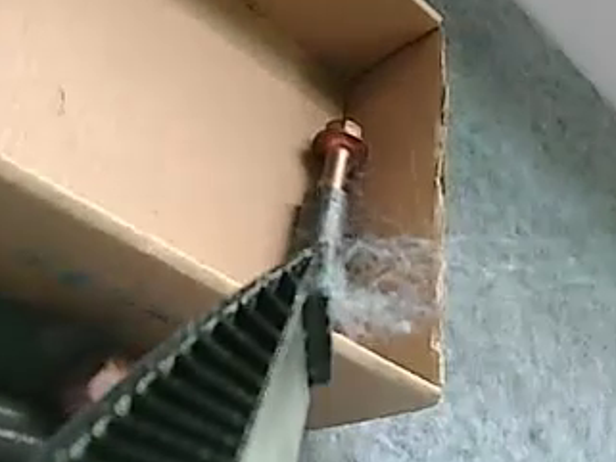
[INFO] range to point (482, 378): 343 mm
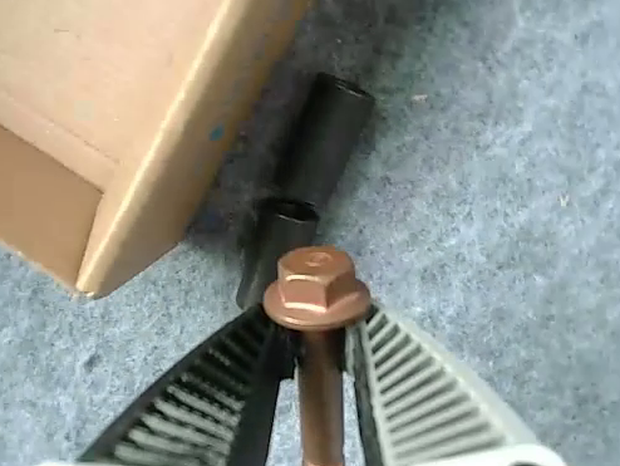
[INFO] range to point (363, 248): 176 mm
